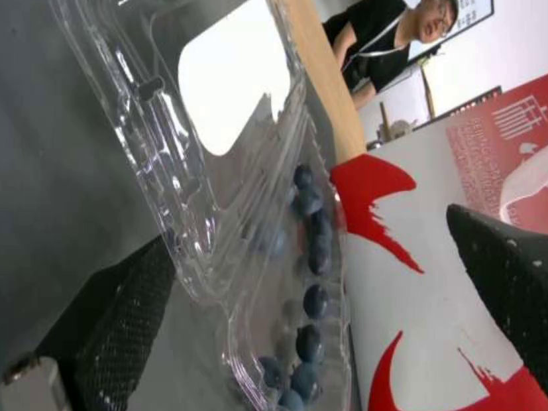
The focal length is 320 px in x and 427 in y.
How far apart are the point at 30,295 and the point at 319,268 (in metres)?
0.206

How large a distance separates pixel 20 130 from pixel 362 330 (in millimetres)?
306

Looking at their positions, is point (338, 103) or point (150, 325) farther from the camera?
point (338, 103)

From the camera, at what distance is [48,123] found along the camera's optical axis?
0.112 metres

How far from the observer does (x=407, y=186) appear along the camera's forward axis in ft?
1.124

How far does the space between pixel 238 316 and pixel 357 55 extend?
1.767 metres

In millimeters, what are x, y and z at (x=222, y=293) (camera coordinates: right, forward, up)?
(-27, 168, -35)

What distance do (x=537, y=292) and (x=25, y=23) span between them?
0.552 ft

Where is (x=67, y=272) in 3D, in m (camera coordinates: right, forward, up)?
(-0.067, 0.106, -0.016)

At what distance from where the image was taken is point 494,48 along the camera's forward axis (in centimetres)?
262.9

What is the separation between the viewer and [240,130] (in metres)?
0.225

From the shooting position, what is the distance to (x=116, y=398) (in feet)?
0.263

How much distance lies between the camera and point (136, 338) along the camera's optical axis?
3.54 inches

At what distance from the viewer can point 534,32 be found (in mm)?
2531

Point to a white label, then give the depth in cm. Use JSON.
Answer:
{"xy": [232, 101], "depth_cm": 22.7}

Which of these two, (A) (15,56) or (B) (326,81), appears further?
(B) (326,81)

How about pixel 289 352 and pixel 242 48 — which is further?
pixel 242 48

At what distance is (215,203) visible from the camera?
0.178 metres
